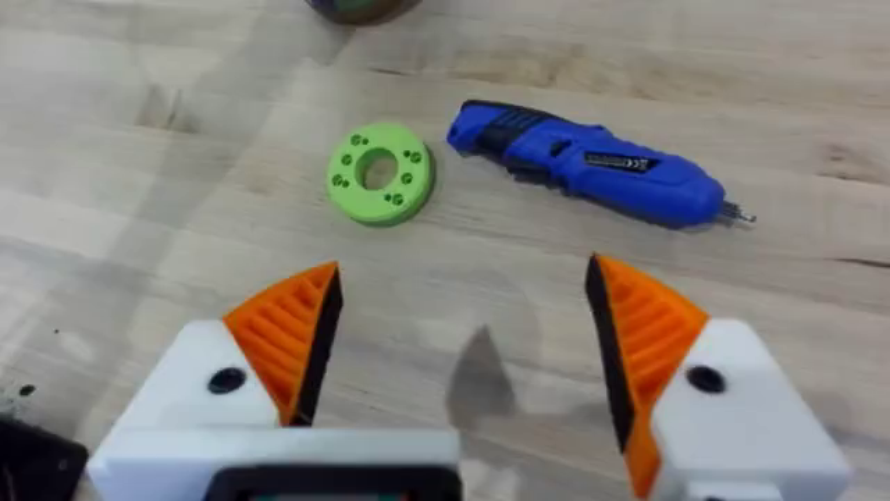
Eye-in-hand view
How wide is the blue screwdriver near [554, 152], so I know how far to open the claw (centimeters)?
around 4.6cm
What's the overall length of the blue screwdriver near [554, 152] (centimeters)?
around 22.1cm
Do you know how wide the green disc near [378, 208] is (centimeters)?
around 8.4cm
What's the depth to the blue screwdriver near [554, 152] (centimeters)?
around 37.0cm
